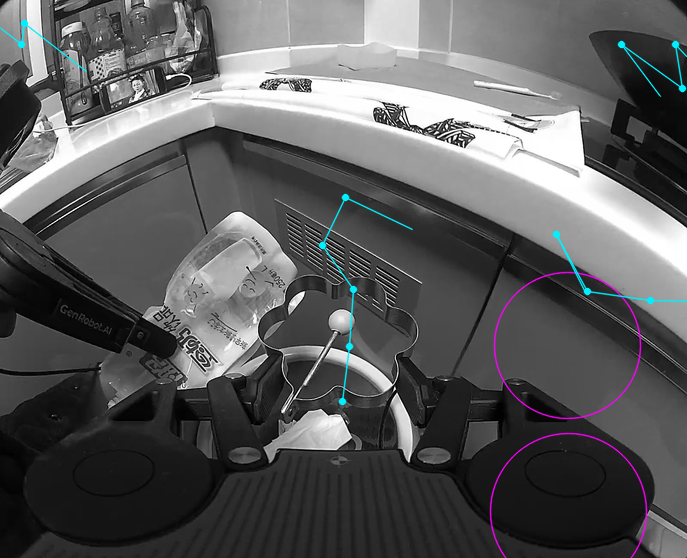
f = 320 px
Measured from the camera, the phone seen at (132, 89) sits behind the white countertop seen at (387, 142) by 305mm.
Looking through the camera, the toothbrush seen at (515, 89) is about 406mm away.
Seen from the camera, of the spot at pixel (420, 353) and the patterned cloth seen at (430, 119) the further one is the spot at pixel (420, 353).
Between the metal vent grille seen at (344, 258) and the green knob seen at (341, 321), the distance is 203mm.
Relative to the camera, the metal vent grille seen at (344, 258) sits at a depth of 357mm.
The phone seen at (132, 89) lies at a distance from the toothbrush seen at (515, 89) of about 792mm.
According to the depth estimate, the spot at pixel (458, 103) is 282mm from the camera.
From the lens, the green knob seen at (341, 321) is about 160mm away.
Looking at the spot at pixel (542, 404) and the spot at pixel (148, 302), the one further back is the spot at pixel (148, 302).
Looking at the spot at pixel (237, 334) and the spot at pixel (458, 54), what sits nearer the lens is the spot at pixel (237, 334).
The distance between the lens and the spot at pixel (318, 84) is 273mm.
